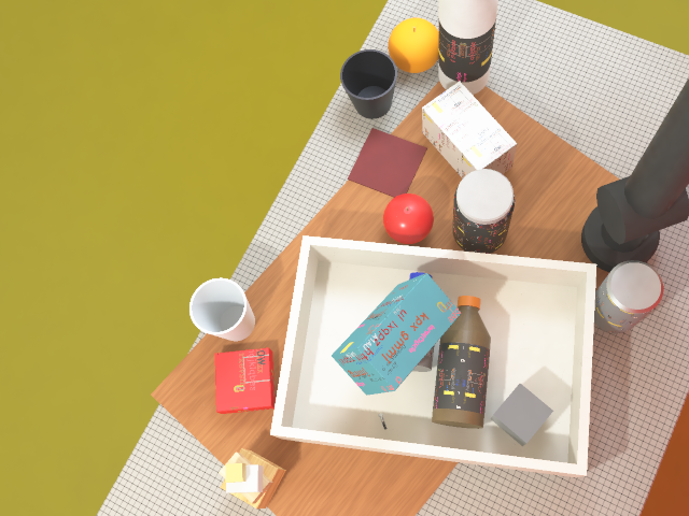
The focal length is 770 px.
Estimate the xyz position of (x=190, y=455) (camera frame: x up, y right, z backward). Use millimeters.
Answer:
(-262, -205, -1033)

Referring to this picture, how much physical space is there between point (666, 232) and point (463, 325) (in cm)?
32.4

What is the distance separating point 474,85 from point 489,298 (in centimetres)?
31.5

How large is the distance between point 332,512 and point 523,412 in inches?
10.84

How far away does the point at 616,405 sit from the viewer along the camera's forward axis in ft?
3.241

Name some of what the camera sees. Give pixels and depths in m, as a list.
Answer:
- jar (482, 211): 0.943 m
- block (521, 415): 0.942 m
- tile (387, 163): 1.121 m

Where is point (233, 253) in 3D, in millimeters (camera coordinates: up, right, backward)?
(12, -272, -1899)

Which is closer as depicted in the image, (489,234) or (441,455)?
(441,455)

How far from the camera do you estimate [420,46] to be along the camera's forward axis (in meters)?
1.103

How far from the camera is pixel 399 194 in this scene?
1.105m

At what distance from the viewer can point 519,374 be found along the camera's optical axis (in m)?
1.008

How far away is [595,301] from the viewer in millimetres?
978

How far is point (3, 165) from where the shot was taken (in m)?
2.048

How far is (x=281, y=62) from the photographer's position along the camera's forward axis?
204.6 centimetres

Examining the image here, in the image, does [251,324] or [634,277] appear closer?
[634,277]

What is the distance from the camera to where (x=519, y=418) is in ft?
3.088

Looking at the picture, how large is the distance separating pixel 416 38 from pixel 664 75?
1.215 feet

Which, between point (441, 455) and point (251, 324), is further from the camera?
point (251, 324)
